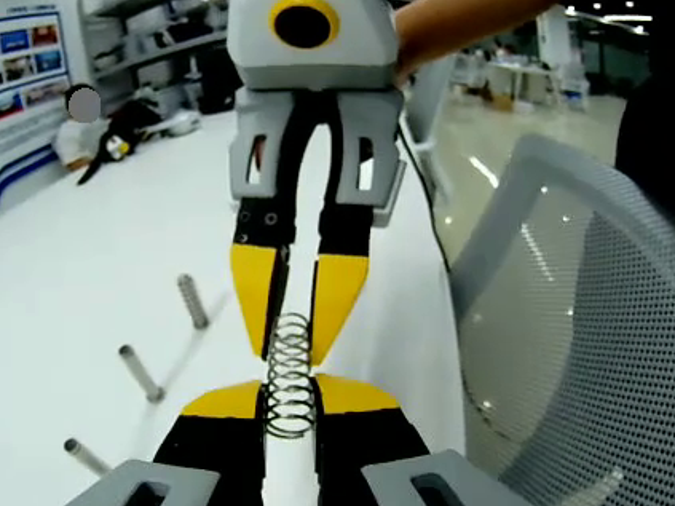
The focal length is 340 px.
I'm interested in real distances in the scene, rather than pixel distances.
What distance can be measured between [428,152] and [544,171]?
711mm

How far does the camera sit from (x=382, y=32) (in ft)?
0.390

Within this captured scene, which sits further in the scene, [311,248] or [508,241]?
[311,248]

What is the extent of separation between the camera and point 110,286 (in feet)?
1.165

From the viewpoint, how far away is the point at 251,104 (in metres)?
0.152

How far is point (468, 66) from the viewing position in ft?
14.985

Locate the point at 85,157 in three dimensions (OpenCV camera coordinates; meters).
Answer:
(-1.716, -0.640, 1.783)

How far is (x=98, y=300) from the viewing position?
0.331 m

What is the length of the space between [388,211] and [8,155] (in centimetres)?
247.4

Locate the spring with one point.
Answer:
(288, 382)

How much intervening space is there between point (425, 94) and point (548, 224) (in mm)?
972

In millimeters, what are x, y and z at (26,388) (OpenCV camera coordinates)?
(-294, 148, 207)

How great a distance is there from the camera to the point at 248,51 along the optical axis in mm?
125

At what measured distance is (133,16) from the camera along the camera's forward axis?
214.8cm

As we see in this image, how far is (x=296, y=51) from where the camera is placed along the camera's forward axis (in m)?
0.124

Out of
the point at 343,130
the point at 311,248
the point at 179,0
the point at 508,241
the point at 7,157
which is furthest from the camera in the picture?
the point at 179,0

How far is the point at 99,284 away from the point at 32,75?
236.3cm

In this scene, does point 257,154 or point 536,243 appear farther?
point 536,243
